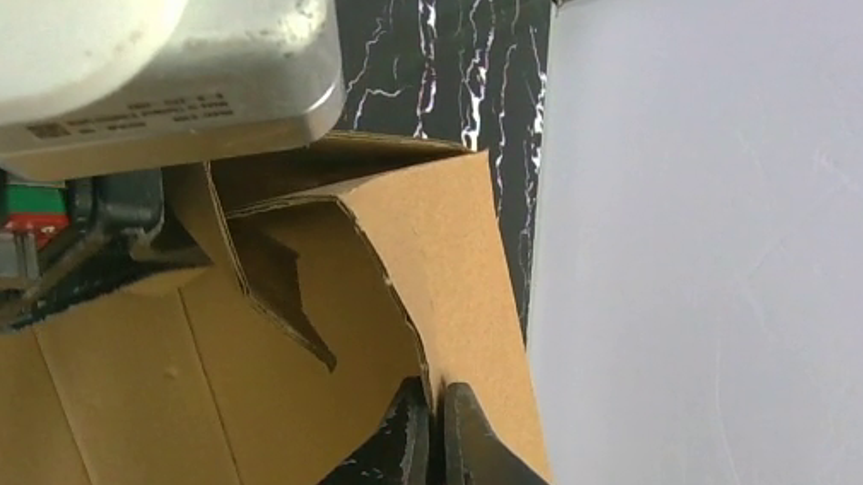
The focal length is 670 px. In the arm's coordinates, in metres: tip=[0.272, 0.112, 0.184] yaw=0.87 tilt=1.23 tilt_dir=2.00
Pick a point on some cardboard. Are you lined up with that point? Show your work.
Cardboard: at (216, 391)
Spot straight below the gripper: (116, 409)
Gap right in the image: about 0.018 m
Gap up in the image: about 0.006 m
Image right, in the arm's axes = (cos(yaw), sin(yaw)) = (cos(0.87), sin(0.87)) = (0.645, 0.764)
Image up, in the arm's axes = (-sin(yaw), cos(yaw)) = (-0.764, 0.645)
Move = gap right * image right + gap up * image up = 0.018 * (0.645, 0.764) + 0.006 * (-0.764, 0.645) = (0.007, 0.018) m
Goal = tip + move = (0.272, 0.112) + (0.007, 0.018) = (0.279, 0.130) m
Distance to move = sqrt(0.007^2 + 0.018^2) = 0.019 m
Lined up (within 0.02 m)? 0.019 < 0.02, so yes
